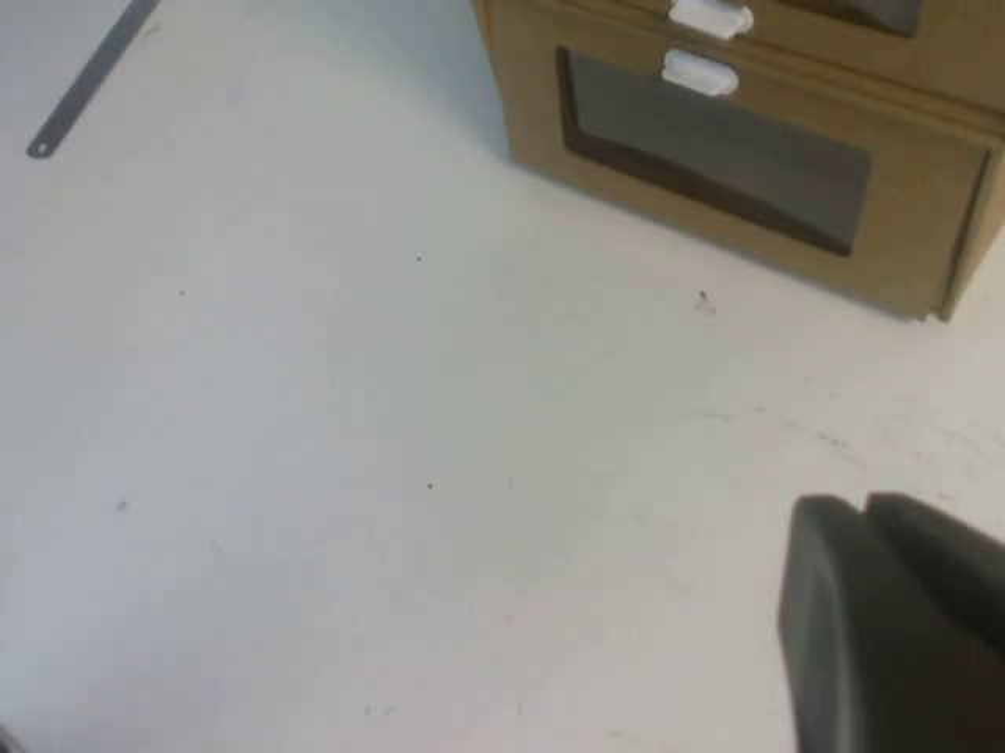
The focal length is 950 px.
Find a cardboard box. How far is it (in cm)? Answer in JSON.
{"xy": [867, 195], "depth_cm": 45.0}
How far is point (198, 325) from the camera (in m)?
0.64
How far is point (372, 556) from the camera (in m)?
0.53
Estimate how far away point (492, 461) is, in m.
0.54
